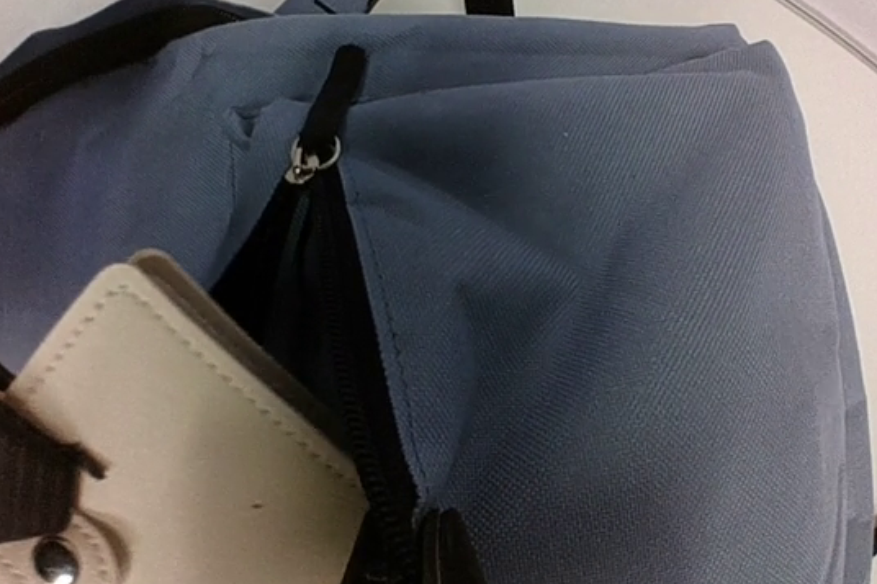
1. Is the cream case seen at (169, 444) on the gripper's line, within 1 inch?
No
